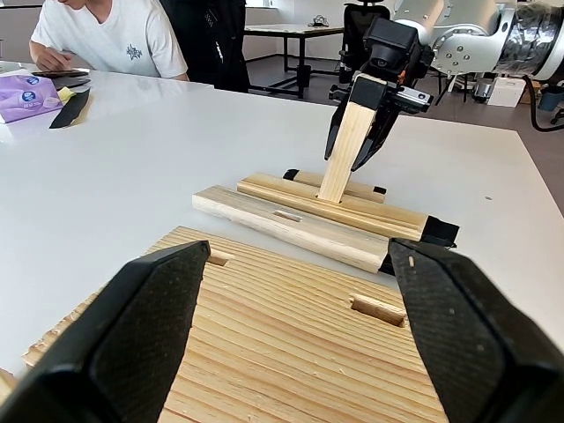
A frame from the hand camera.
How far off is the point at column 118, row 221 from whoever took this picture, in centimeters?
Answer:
Somewhere near 29.5 cm.
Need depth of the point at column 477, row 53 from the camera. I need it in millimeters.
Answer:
The camera is 259 mm from the point at column 477, row 53.
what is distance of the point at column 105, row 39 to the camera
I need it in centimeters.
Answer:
About 86.8 cm from the camera.
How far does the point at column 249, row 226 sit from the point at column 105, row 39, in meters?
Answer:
I get 1.016 m.
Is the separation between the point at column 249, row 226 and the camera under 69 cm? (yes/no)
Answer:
Yes
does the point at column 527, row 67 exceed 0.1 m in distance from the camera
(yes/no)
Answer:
Yes
